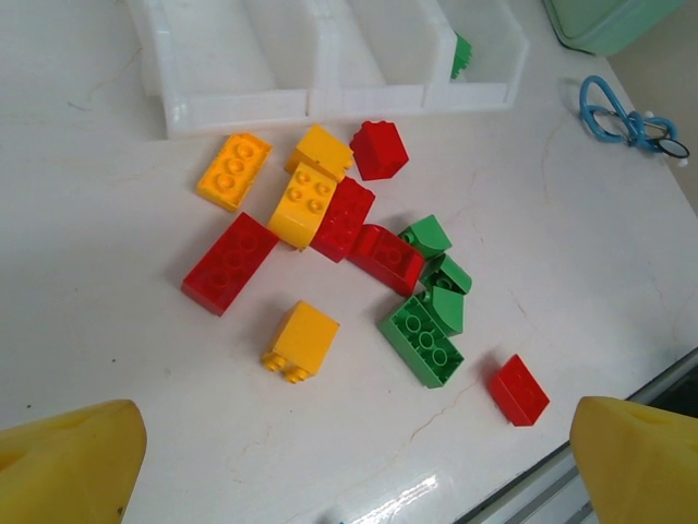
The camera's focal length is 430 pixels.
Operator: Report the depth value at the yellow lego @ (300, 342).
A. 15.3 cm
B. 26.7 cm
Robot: B.
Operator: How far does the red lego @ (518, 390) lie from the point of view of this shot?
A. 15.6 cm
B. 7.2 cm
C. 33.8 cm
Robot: C.
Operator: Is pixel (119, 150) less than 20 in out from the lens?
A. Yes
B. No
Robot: A.
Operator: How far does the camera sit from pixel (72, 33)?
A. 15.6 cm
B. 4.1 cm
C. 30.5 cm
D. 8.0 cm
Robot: C.
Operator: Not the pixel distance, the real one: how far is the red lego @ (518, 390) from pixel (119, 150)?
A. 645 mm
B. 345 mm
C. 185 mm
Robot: B.
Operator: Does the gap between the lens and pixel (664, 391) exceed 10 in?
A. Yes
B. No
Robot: A.
